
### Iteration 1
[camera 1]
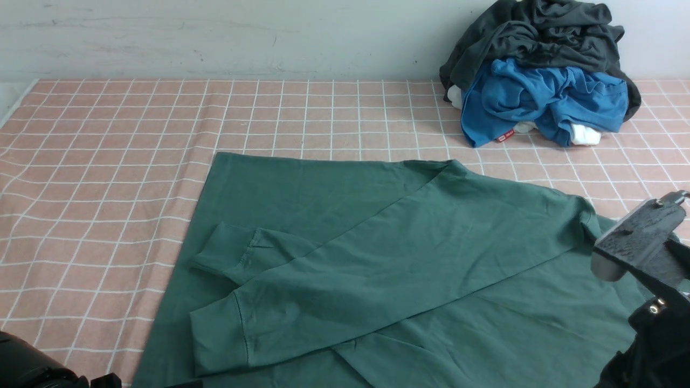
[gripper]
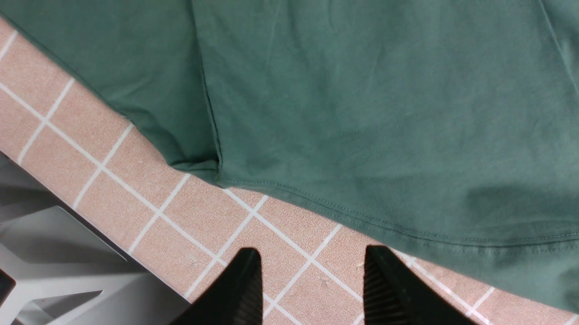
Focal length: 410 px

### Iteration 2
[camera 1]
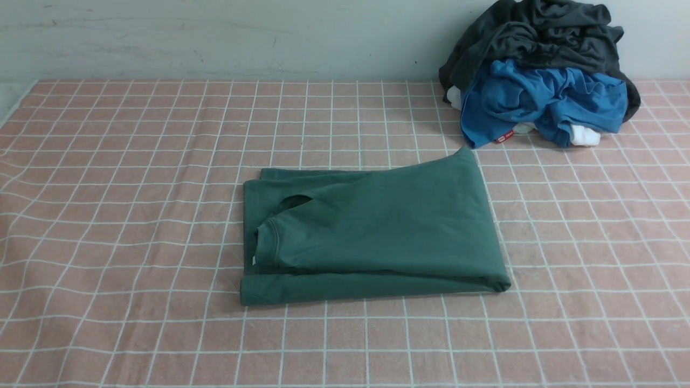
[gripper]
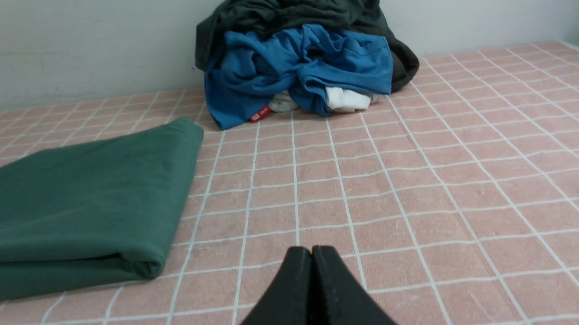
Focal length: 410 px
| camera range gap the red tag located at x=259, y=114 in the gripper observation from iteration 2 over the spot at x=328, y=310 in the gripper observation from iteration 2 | 49.7 cm. |
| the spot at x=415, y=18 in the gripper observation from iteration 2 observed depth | 70.3 cm. |
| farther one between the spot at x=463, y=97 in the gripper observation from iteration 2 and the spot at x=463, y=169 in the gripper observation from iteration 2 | The spot at x=463, y=97 in the gripper observation from iteration 2. |
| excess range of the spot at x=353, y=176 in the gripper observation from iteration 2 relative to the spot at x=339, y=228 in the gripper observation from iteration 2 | 6.9 cm. |
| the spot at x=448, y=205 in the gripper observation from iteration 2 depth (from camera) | 38.2 cm. |
